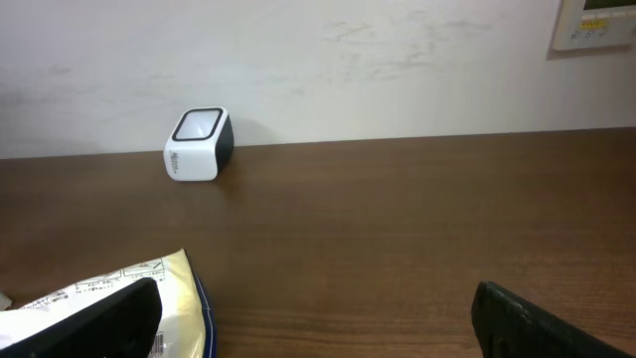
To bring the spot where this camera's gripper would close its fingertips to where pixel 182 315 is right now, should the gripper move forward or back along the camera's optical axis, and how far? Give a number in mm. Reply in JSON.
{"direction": "forward", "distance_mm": 159}

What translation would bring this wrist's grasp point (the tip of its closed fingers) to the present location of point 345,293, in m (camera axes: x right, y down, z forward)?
(0.029, 0.077, 0.215)

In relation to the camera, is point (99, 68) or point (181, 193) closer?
point (181, 193)

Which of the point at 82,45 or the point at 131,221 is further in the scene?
the point at 82,45

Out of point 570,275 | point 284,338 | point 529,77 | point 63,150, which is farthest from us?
point 63,150

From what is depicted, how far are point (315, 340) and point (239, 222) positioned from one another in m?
0.203

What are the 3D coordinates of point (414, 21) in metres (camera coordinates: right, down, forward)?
(0.163, -0.256, 0.525)

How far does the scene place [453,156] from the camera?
538 mm

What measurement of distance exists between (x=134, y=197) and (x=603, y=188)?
2.214ft

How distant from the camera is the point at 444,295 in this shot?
297mm

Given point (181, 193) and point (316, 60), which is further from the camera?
point (316, 60)

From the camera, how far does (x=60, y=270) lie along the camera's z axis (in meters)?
0.373

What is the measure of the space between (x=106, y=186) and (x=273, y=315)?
42.9cm

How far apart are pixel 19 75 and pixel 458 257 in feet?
2.726

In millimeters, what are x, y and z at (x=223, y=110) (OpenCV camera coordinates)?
(-164, -119, 574)

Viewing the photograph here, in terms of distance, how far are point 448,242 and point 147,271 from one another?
30.5cm

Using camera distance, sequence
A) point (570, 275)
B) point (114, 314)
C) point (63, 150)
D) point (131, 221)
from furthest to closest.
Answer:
point (63, 150)
point (131, 221)
point (570, 275)
point (114, 314)

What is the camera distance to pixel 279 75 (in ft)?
1.917

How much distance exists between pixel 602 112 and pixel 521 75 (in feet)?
0.566

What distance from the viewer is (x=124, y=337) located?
3.11 inches

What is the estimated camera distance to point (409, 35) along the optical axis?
1.757 ft

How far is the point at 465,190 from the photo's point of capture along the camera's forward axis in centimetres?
44.8

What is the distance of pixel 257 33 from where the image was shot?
0.553 meters

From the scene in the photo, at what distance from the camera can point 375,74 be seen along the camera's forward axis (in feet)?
1.872

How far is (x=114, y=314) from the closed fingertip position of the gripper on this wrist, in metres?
0.051

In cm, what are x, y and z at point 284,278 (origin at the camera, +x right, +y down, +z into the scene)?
(-3.1, 10.4, 33.3)

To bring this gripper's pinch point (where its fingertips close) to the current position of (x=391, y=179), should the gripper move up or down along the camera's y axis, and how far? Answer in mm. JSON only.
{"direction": "up", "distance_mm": 32}
